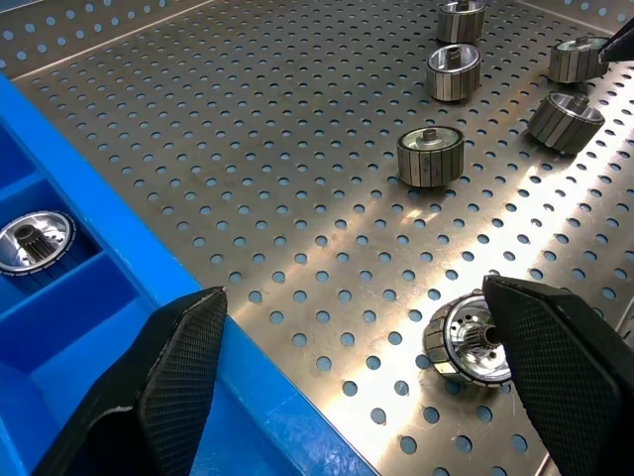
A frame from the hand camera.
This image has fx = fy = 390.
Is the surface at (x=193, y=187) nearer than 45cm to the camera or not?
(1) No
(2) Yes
(2)
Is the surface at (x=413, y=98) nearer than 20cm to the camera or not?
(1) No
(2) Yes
(1)
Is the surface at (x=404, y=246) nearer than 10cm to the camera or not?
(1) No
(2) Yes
(1)
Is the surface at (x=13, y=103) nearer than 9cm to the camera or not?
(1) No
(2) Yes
(1)
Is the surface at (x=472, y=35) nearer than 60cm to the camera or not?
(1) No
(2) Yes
(2)
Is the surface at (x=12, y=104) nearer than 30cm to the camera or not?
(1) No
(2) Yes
(2)
